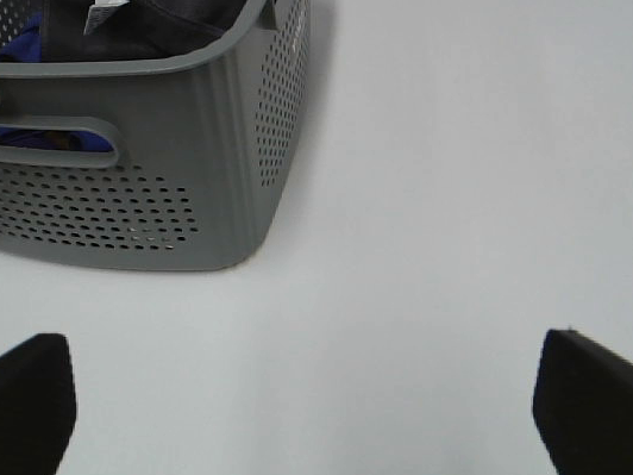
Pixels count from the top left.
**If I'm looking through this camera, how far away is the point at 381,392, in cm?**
37.2 cm

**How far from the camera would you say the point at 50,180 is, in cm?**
34.6 cm

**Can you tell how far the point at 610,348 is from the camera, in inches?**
15.3 in

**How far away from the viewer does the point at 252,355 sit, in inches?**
15.3 in

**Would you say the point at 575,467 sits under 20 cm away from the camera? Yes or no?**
Yes

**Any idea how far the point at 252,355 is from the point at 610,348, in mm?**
232 mm

